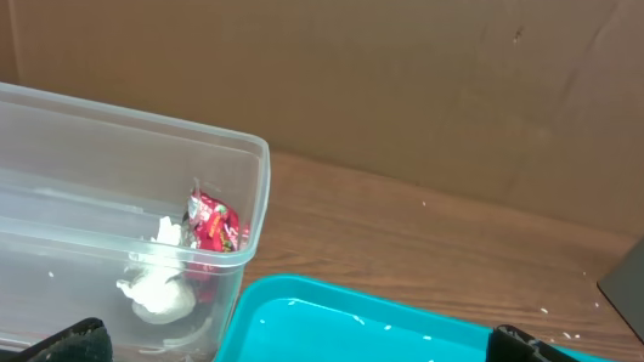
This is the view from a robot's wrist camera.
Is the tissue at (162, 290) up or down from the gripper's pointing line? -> down
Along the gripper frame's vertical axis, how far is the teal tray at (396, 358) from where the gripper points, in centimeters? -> down: 18.0 centimeters
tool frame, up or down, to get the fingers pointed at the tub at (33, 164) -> down
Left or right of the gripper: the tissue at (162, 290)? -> left
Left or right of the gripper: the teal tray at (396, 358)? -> right
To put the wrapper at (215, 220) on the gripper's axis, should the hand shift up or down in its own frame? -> down
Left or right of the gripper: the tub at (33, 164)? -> left
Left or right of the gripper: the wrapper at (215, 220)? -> left
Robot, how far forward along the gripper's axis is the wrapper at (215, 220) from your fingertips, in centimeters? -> approx. 25.5 centimeters
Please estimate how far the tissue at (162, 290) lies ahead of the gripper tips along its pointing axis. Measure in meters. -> approx. 0.140 meters
